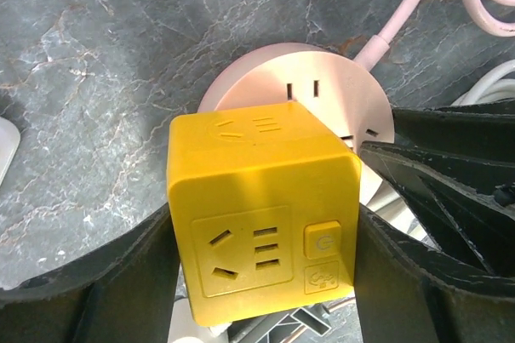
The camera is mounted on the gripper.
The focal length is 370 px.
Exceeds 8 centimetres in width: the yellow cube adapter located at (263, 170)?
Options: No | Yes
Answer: No
